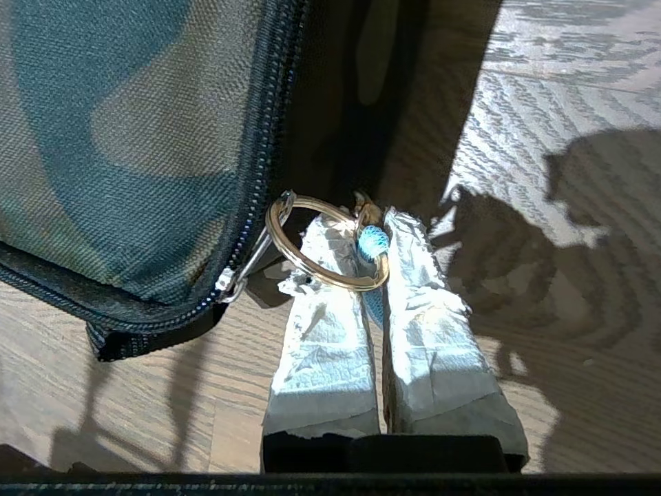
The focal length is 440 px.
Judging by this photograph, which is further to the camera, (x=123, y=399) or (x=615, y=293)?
(x=123, y=399)

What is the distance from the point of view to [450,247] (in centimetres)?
26.1

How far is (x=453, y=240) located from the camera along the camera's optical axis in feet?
0.850

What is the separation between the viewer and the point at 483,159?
0.244m

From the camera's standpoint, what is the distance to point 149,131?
0.121 m

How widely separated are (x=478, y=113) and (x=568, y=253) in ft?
0.294

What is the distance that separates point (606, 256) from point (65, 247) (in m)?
0.247

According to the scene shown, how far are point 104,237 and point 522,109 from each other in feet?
0.677

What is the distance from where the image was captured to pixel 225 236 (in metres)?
0.121

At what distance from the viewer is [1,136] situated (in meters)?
0.139

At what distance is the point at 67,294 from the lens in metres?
0.141

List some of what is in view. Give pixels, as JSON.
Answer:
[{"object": "metal ring", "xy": [327, 242]}]

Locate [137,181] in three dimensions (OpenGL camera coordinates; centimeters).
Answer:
(-5.5, 1.9, -12.7)

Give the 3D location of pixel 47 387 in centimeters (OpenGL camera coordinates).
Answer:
(-27.1, -13.3, -42.3)

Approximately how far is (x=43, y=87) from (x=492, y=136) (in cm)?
20.4

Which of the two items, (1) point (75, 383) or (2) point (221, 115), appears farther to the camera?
(1) point (75, 383)

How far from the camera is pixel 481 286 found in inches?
10.16

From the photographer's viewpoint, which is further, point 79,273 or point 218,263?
point 79,273
